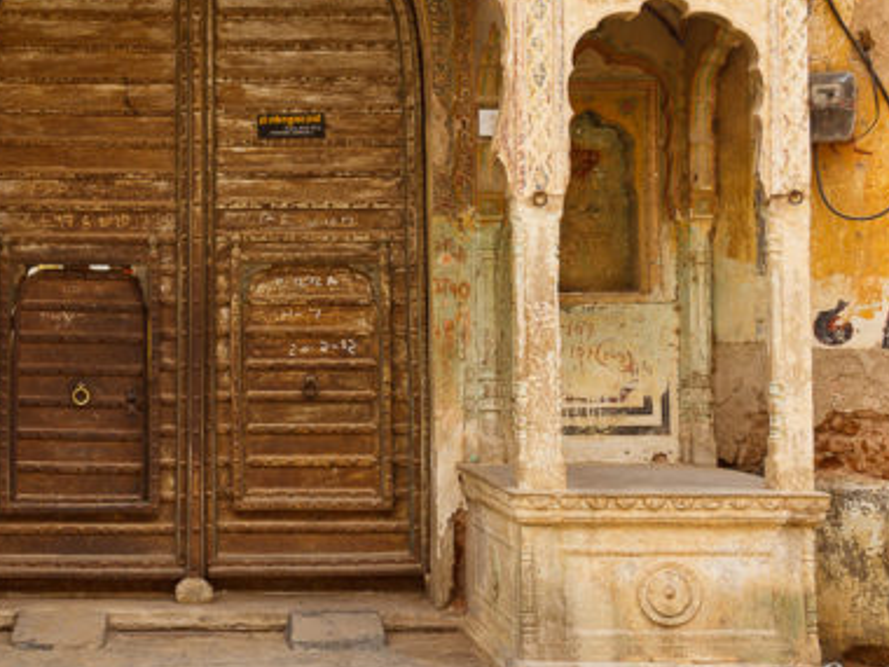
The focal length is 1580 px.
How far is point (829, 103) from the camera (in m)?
7.848
